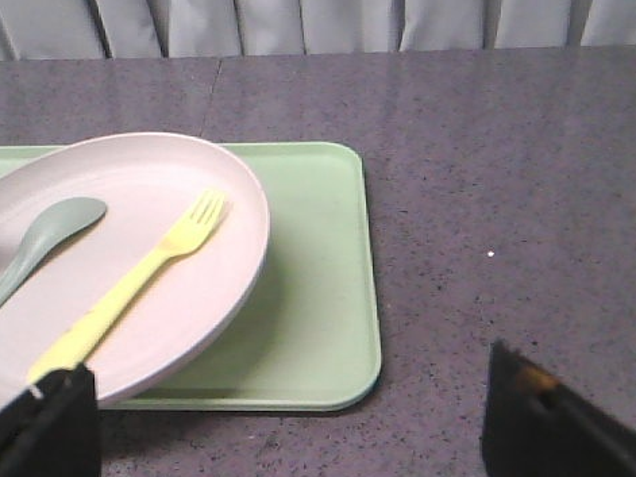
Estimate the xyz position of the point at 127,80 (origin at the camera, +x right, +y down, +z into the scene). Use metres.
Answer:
(-0.200, -0.166, 0.687)

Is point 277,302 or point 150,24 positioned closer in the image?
point 277,302

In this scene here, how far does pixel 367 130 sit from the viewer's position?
1.966 feet

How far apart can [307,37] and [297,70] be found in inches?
2.21

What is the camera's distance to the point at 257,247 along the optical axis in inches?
15.62

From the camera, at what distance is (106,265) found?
17.84 inches

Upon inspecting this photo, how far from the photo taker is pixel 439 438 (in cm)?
35.7

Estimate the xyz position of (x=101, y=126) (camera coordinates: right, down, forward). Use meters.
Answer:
(-0.205, -0.106, 0.618)

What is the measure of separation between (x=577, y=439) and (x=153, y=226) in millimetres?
425

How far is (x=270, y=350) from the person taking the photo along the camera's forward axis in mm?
399

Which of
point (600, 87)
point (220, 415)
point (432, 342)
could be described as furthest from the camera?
point (600, 87)

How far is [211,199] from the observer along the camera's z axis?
46.9cm

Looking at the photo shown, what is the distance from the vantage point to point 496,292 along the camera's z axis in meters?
0.439

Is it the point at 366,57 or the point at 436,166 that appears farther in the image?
the point at 366,57

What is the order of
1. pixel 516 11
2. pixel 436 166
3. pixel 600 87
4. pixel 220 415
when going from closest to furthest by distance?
pixel 220 415 < pixel 436 166 < pixel 600 87 < pixel 516 11

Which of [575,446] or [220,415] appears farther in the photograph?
[220,415]

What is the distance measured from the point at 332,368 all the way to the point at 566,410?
0.299m

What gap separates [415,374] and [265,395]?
0.285 feet

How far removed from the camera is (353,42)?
73.0 cm

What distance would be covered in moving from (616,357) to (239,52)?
1.664 ft

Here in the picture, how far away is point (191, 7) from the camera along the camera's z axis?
2.300ft

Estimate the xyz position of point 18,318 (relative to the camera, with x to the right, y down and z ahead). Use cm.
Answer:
(-19.1, 5.1, 41.6)

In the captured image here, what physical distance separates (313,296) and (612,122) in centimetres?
33.7
